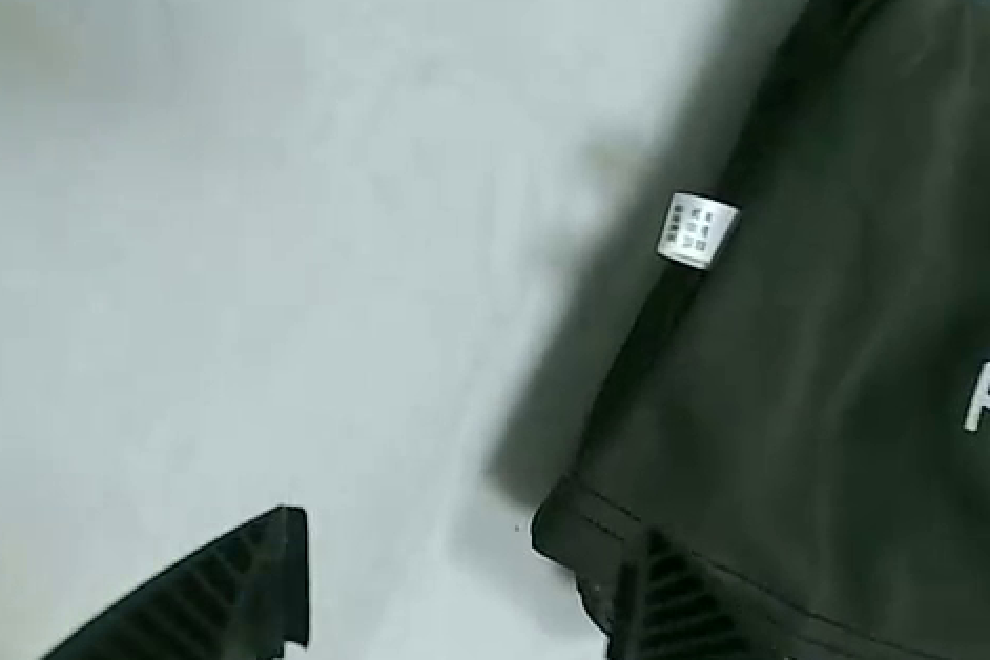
The real width of the small white tag is roughly 0.014m.
Going straight from the bare white table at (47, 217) to the folded black shirt at (843, 408) covers 0.199m.
